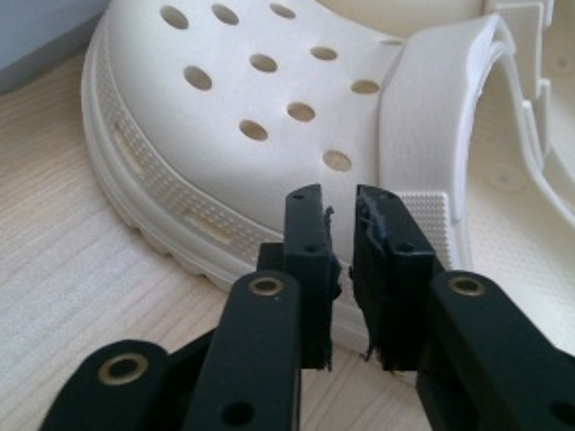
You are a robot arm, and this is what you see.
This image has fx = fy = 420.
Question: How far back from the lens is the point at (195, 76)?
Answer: 152 mm or so.

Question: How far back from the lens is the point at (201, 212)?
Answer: 143 mm or so.

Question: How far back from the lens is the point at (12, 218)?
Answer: 160 mm or so.

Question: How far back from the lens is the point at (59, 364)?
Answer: 148 mm or so.

